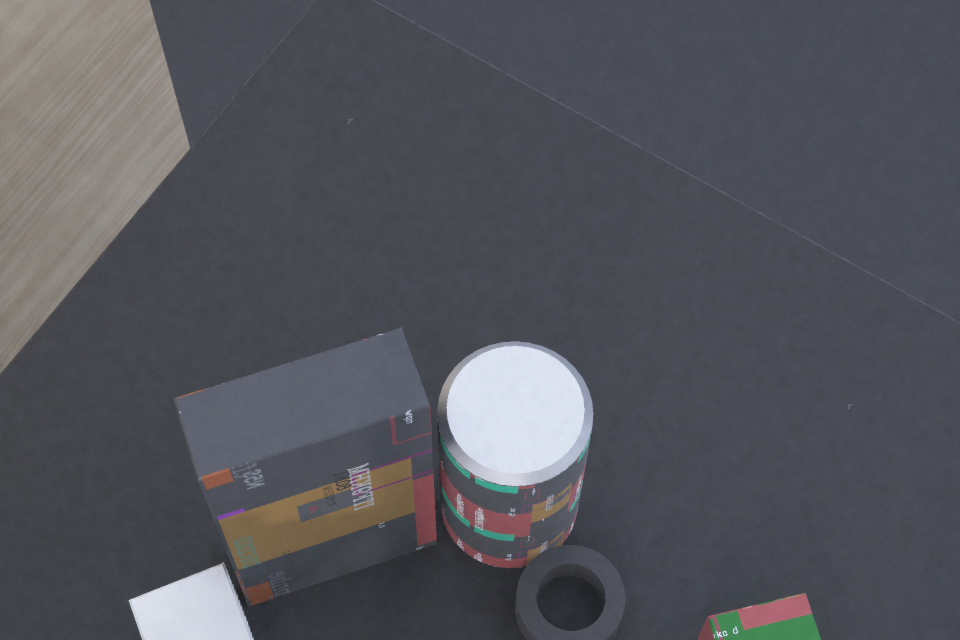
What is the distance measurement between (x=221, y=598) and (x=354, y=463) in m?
0.12

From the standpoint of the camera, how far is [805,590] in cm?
82.3

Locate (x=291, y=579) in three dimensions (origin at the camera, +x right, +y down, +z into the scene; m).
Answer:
(-0.087, 0.120, 0.803)

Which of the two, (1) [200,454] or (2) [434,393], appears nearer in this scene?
(1) [200,454]

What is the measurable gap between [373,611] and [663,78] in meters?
1.16

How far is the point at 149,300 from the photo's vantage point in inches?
34.87

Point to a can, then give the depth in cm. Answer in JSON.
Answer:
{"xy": [512, 451], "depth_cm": 72.2}

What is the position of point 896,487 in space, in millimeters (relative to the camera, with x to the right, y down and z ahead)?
(203, 82, 846)

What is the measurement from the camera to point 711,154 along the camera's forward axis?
1.84 meters

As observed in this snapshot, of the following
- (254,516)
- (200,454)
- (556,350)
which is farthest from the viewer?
(556,350)

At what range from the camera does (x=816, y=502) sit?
84.2 cm

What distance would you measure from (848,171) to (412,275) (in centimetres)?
103.8

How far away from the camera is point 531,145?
92.7 cm

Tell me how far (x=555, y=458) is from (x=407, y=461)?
0.06 meters

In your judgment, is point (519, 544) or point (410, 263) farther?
point (410, 263)

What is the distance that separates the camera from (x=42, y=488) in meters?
0.84

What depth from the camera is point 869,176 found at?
71.98 inches

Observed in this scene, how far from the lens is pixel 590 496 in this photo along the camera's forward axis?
0.84 meters
